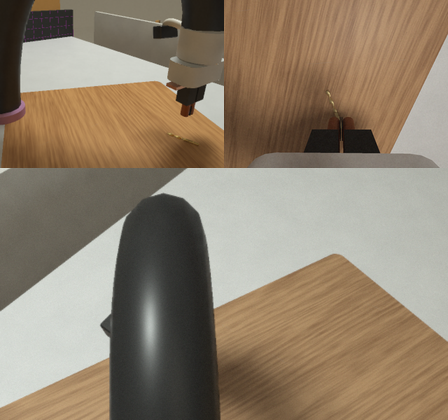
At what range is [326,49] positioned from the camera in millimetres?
173

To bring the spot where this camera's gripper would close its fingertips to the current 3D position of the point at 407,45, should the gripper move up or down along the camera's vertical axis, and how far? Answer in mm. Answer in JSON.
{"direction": "up", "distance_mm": 93}

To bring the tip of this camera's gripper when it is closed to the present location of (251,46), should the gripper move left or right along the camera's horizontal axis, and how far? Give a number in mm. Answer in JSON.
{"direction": "left", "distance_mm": 118}

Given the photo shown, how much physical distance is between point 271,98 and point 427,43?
225 mm

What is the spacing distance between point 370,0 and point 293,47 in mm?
113

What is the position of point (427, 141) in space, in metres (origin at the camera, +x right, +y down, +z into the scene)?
(0.142, 0.090, 0.201)

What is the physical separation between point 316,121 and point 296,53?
0.103m

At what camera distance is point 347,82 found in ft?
0.597

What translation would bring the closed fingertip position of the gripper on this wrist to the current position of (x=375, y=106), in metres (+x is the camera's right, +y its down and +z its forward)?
(0.052, -0.009, 0.050)

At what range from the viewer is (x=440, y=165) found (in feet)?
0.692

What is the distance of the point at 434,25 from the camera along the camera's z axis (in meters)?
0.163

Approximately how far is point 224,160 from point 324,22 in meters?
0.275

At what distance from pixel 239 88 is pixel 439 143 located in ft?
1.027

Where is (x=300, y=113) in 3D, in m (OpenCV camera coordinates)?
(-0.054, 0.044, 0.195)

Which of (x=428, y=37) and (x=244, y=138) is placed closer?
(x=428, y=37)

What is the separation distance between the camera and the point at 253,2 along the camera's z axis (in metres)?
0.161

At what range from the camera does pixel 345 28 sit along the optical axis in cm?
16.6

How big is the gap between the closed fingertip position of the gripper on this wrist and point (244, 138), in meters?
0.173

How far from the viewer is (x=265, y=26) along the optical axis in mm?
168

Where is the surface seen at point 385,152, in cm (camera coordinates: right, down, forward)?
(7.8, 11.0, 20.7)

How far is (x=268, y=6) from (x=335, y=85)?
13.2 cm

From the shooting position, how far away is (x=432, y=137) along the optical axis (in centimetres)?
19.9

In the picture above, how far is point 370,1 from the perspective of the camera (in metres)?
0.158

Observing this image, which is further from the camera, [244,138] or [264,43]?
[244,138]
